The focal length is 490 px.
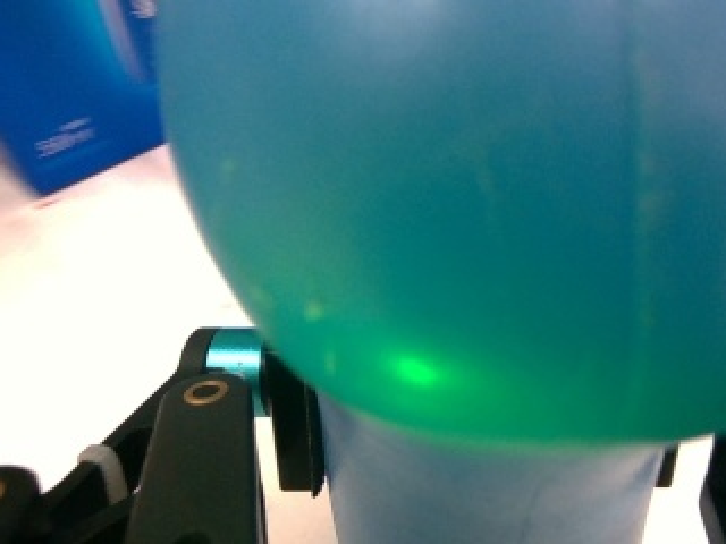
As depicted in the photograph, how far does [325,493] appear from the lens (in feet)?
0.589

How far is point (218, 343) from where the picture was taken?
0.092 metres

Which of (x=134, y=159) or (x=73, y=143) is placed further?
(x=134, y=159)

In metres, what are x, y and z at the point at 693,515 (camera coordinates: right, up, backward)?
(0.113, -0.083, -0.158)

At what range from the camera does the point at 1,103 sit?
12.83 inches

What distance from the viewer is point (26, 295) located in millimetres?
286

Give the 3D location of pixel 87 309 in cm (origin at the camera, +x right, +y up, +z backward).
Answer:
(-14.4, -2.0, -27.1)

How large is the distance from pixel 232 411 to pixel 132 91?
0.372m

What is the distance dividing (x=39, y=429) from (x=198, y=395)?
0.613 feet

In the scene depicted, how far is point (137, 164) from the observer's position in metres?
0.391

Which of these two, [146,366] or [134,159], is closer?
[146,366]

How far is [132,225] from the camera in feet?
1.073

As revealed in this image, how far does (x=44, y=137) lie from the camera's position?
1.148 feet

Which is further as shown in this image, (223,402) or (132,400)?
(132,400)

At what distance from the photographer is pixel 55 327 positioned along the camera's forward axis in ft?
0.867

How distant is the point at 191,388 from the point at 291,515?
4.78 inches

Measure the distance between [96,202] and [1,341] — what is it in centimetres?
12.3

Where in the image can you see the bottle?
(516, 214)
